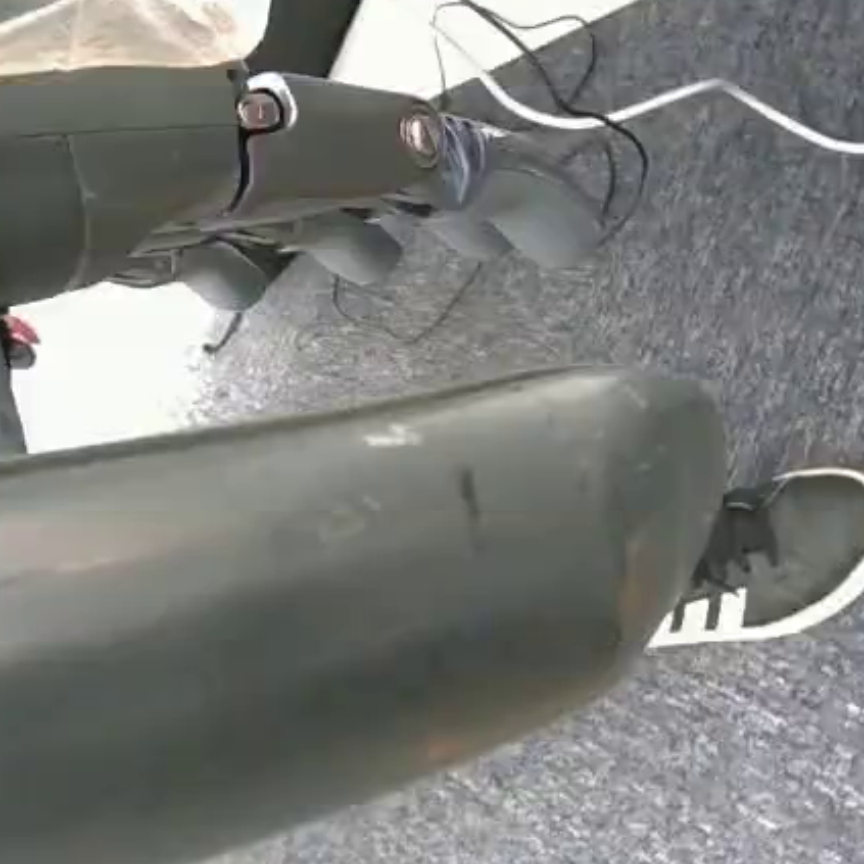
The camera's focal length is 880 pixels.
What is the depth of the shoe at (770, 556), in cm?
55.9
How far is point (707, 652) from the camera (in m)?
0.599
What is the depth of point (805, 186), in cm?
65.4
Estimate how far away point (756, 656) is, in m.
0.573
